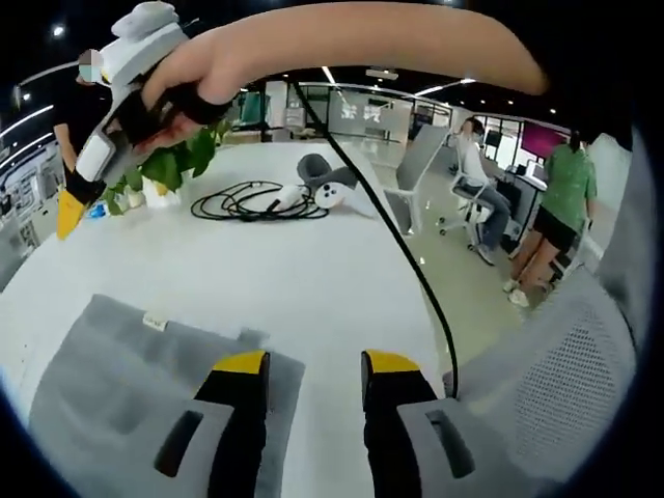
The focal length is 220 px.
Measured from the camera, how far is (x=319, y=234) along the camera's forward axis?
376 millimetres

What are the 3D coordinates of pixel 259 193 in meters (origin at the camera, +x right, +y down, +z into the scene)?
(-0.162, -0.149, 0.521)

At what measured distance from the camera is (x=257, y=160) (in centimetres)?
86.2

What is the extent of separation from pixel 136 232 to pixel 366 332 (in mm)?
489

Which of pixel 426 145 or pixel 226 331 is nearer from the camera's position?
pixel 226 331

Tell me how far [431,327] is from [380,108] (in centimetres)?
569.6

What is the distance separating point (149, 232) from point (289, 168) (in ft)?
1.724

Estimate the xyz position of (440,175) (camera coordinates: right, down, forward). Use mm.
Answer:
(2697, -1805, 4399)

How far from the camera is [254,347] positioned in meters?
0.194

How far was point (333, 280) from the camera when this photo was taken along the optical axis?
0.932 ft

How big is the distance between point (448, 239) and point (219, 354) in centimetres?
246.5

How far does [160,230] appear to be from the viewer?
358 millimetres

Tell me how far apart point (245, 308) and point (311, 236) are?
18.1 cm

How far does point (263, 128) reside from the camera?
5.076ft

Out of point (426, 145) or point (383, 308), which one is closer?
point (383, 308)

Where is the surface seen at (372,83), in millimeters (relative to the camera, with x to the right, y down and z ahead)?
(1176, -4137, 4092)

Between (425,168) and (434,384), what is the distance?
89.2 centimetres

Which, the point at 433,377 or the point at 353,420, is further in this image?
the point at 433,377

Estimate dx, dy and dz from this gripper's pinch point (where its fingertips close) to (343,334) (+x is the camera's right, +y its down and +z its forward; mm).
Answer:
(22, 33, 91)

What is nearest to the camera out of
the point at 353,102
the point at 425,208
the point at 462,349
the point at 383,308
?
the point at 383,308

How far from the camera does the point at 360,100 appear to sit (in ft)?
14.479

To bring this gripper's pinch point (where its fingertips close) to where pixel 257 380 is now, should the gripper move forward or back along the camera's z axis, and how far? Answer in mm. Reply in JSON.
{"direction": "back", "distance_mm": 45}

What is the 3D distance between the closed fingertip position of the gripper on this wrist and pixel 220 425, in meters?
0.083

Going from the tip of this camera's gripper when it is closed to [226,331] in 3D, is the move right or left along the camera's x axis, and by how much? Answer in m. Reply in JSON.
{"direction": "left", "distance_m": 0.099}

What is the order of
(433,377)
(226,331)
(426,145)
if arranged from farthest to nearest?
(426,145)
(226,331)
(433,377)

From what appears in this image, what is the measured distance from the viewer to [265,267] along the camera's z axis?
0.968 ft

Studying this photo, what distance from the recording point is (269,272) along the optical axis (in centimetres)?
28.8
